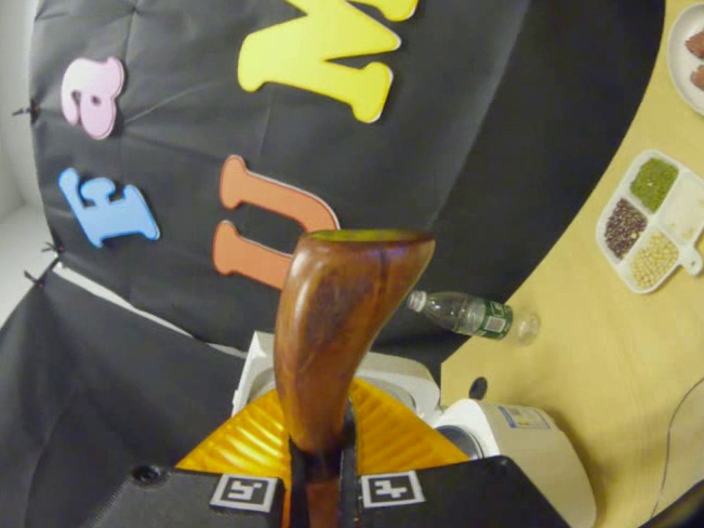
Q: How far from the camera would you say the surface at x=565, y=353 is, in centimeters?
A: 41.9 cm
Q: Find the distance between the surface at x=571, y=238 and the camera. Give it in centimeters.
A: 49.7 cm
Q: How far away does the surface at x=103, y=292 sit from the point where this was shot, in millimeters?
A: 825 mm
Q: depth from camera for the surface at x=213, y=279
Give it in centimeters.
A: 74.4 cm
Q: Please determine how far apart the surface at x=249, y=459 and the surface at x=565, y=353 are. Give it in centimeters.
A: 48.7 cm
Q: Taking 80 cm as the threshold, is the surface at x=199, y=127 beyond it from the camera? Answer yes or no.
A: No
